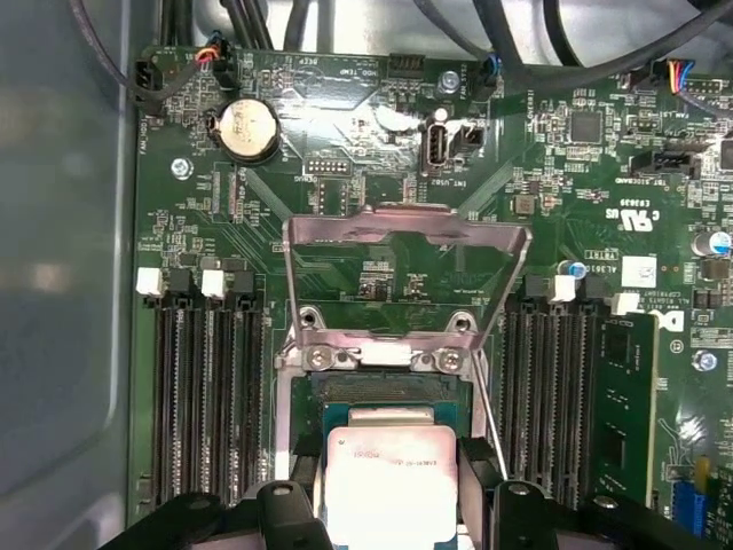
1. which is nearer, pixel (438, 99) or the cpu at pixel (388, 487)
It's the cpu at pixel (388, 487).
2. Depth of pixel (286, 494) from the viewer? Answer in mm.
102 millimetres from the camera.
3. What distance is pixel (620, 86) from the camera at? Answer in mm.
Around 169 millimetres.
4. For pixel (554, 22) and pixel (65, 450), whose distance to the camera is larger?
It would be pixel (554, 22).
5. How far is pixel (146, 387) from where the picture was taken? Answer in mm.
About 162 millimetres.
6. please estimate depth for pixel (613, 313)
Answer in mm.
Depth: 153 millimetres.
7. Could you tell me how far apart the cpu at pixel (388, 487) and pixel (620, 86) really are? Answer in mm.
That's roughly 167 millimetres.
